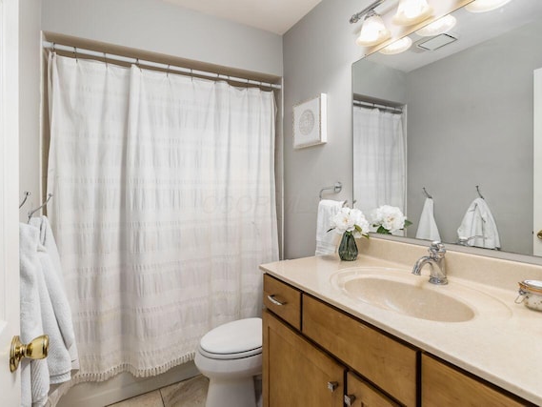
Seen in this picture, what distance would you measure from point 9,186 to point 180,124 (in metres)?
1.33

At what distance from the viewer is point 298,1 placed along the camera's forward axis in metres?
1.76

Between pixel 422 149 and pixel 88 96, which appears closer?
pixel 422 149

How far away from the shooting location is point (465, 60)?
1135 millimetres

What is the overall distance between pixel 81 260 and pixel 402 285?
1.67 meters

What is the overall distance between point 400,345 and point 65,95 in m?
1.95

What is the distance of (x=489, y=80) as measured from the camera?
3.52 feet

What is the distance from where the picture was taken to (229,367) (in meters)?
1.40

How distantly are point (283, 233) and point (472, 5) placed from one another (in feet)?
5.41

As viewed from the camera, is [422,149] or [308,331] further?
[422,149]

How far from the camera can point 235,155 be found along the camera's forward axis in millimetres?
2018

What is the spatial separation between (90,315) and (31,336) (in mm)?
895

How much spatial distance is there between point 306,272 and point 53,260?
1.10m

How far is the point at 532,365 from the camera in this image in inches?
22.8

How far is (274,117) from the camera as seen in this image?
2182 mm

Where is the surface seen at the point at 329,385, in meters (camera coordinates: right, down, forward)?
(0.19, 0.60, 0.93)

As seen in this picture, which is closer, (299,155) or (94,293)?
(94,293)

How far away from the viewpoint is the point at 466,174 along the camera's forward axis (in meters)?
1.15

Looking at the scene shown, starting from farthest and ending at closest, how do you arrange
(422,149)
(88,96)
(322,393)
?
1. (88,96)
2. (422,149)
3. (322,393)

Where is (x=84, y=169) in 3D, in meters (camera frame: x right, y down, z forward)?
(-1.08, -0.20, 1.57)

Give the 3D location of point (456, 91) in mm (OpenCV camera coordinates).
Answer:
(757, -459, 1167)

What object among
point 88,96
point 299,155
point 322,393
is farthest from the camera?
point 299,155

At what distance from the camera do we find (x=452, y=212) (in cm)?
119
